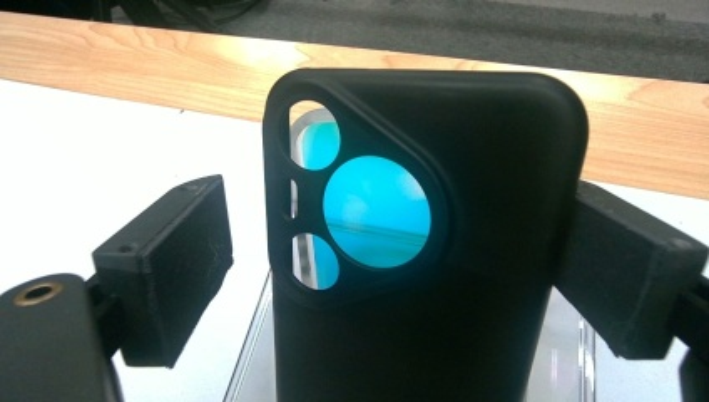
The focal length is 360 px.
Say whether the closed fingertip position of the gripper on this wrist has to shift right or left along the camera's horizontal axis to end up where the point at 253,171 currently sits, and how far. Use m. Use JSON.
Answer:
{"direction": "left", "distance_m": 0.074}

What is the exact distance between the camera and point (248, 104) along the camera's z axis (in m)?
0.292

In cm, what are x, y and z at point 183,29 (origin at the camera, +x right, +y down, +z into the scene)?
(-62.3, -62.4, 131.8)

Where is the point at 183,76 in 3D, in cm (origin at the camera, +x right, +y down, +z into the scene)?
(-15.1, -11.0, 32.0)

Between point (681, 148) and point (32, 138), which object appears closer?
point (681, 148)

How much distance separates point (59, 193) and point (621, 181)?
373 mm

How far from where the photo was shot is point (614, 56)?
3.516 ft

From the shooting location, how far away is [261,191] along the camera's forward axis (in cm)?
22.6

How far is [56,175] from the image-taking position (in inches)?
10.24

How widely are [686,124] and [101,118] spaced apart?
415mm

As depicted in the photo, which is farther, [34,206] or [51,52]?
[51,52]

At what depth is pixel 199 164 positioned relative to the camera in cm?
24.4

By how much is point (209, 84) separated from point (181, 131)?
7.0 centimetres

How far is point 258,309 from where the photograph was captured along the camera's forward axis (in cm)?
19.3

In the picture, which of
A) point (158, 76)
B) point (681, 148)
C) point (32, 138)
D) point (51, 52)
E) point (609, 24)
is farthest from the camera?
point (609, 24)

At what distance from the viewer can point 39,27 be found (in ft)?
1.269

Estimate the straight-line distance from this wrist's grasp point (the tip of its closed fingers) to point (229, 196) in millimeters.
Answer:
145

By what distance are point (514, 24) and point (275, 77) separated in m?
1.174

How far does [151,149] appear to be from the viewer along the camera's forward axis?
25.7cm

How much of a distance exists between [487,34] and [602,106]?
1092 mm

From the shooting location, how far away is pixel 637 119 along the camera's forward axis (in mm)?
242

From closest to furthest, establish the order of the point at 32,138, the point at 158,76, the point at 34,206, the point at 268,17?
the point at 34,206 < the point at 32,138 < the point at 158,76 < the point at 268,17

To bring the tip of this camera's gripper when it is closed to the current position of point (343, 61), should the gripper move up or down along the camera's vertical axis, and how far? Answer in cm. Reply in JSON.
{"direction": "up", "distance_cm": 12.1}

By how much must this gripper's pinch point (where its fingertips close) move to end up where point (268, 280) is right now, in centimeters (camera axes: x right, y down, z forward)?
(-5.6, 3.7, 8.7)

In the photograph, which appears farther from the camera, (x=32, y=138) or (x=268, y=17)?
(x=268, y=17)

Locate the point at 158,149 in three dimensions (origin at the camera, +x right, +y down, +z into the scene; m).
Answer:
(-0.138, -0.036, 0.255)

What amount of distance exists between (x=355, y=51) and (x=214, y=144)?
13.9 centimetres
